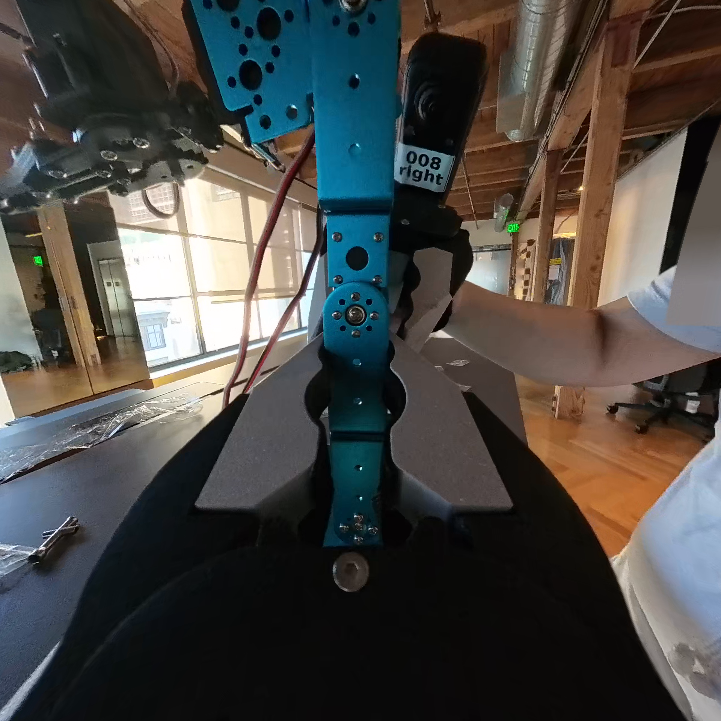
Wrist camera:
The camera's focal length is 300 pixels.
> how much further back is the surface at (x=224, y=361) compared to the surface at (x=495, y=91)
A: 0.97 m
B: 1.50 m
A
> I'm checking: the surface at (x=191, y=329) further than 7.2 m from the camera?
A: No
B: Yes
A
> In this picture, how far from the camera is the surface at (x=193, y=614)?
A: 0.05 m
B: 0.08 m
A
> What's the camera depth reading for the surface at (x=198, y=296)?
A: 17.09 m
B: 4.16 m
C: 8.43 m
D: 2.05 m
B
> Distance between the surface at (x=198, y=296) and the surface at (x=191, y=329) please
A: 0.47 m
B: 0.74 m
A
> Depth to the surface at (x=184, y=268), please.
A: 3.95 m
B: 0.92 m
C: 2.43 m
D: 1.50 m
A
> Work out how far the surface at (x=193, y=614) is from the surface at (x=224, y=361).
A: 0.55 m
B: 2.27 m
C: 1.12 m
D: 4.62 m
D
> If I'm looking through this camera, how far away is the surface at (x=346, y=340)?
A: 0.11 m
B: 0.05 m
A
